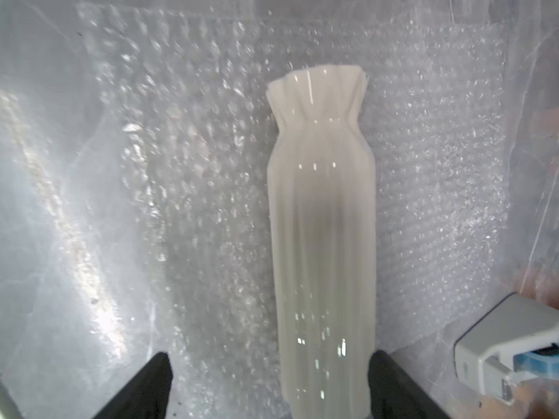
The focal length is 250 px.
Q1. What's the offset between my fingertips and the ribbed cream-white vase located at <321, 235>, per axis of my own frame? Reply in plain English.
A1. The fingertips need to go 3.1 cm to the right, 2.1 cm up and 5.5 cm forward.

